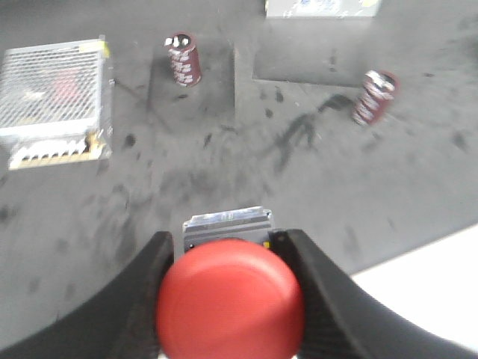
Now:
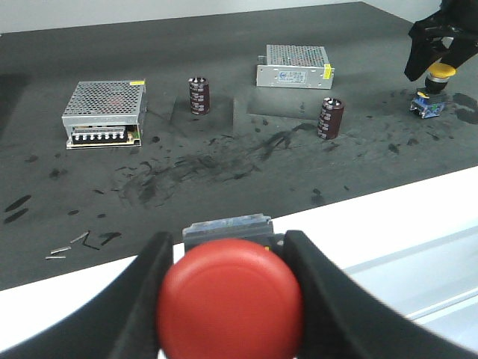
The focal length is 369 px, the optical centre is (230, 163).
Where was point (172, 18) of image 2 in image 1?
out of view
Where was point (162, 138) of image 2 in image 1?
[139, 138]
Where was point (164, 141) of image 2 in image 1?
[142, 144]
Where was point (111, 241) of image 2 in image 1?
hidden
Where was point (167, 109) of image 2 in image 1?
[142, 77]
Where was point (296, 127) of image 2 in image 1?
[324, 104]
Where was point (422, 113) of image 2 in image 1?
out of view
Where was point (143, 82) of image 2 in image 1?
[102, 44]
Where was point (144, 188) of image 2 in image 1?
[122, 234]
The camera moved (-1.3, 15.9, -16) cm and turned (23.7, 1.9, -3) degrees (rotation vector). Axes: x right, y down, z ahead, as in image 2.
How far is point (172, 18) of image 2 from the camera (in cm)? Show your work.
In image 1: out of view, so can't triangulate
Depth: about 95.6 cm
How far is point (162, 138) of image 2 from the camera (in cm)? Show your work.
In image 1: (139, 138)
Lens distortion: small
Without the rotation = (139, 138) rotated by (-23.7, -1.9, 3) degrees = (117, 291)
Parallax in y = 291 - 138 = 153 px
Pixels from centre = 291 - 163 = 128 px
Depth = (focal length * move down - pixels from centre * move ahead) / parallax = (369 * 15.9 - 128 * (-16)) / 153 = (5867.1 - (-2048)) / 153 = 7915.1 / 153 = 51.7 cm
